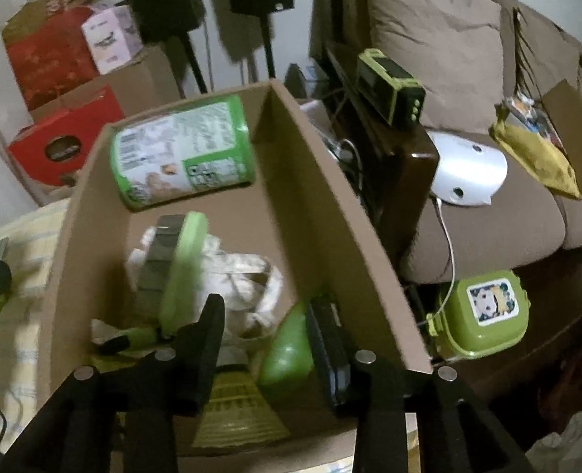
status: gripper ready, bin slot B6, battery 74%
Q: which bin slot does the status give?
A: slot B6
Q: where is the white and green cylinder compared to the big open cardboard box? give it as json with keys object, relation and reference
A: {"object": "white and green cylinder", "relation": "in", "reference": "open cardboard box"}
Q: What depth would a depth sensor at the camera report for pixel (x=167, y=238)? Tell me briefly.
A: Maybe 8.7 in.
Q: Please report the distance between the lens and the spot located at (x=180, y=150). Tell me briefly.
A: Maybe 9.5 in.
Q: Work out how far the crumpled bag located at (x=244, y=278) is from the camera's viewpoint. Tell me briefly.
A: Estimated at 9.4 in.
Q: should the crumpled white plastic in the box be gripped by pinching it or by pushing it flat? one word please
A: pinching
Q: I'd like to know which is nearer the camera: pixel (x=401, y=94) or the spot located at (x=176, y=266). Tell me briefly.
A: The spot located at (x=176, y=266) is closer.
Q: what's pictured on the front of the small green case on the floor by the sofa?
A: a black and white animal face
